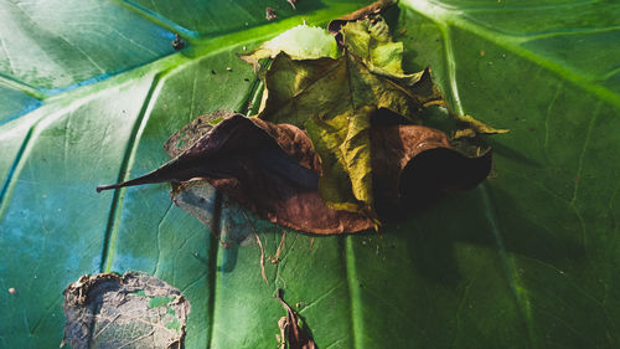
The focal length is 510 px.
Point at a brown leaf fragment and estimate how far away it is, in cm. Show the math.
Position in the image: (295, 172)
Edge pixels: (102, 186), (485, 175)
Size in pixels = √((485 - 102)² + (186 - 175)²) = 383 px
Physical size ≈ 12.5 cm
Distance = focal length × physical size / size in pixels = 510 × 12.5 / 383 = 16.6 cm
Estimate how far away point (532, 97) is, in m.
0.176
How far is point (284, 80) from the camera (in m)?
0.164
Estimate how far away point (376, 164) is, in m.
0.160
